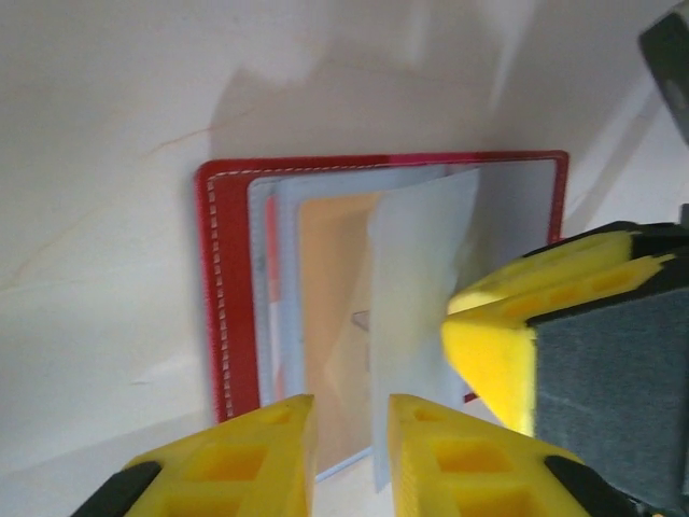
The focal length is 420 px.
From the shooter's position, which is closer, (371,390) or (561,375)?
(561,375)

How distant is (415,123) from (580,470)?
4.17 inches

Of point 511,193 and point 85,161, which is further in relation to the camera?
point 511,193

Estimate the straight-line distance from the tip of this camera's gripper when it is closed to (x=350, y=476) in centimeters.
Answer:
7.8

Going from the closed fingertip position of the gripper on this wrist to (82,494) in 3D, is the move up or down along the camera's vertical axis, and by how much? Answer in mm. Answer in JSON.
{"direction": "down", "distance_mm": 23}

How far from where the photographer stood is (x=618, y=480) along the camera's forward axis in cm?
10.7

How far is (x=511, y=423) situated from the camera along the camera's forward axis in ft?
0.38

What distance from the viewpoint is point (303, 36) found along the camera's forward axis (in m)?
0.11

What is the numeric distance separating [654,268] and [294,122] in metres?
0.10

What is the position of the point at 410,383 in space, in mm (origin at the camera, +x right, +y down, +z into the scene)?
(25, 47, 158)

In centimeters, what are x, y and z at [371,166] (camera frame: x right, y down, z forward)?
(0.8, -2.8, 12.8)

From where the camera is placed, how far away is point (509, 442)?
0.07 metres

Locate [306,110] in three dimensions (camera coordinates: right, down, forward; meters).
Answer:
(-0.010, -0.039, 0.113)

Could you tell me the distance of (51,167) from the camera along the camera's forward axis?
0.08 meters

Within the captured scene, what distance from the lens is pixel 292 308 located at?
123 millimetres

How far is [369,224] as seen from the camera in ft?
0.43

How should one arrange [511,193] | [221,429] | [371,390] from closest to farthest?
[221,429] → [371,390] → [511,193]

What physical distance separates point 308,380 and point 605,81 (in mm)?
191

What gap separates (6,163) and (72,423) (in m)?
0.06

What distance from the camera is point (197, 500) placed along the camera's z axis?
2.31 inches

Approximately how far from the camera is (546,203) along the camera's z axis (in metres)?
0.19

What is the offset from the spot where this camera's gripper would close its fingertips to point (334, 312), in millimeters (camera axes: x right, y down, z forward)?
(-5, -18, 39)

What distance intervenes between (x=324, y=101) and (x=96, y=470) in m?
0.11

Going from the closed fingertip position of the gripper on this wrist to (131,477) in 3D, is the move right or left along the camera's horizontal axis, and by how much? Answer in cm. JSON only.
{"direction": "left", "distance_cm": 3.2}

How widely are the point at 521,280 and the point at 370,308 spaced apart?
5.1 centimetres

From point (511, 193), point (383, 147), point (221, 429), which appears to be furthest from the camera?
point (511, 193)

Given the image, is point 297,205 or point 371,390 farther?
point 371,390
